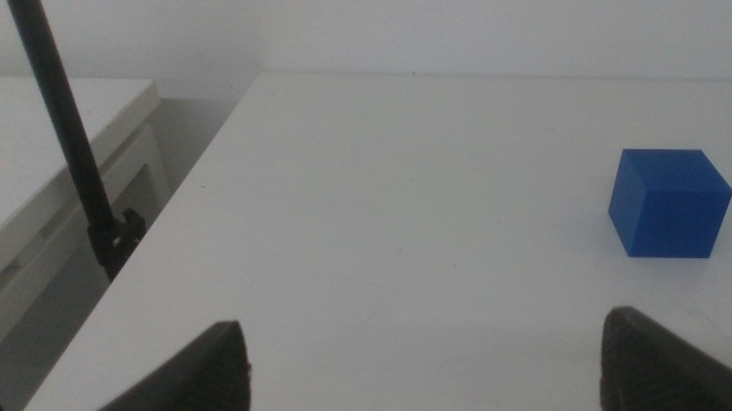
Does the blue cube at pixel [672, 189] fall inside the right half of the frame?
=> Yes.
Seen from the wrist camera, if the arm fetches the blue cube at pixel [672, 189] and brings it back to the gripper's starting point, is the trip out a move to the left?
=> No.
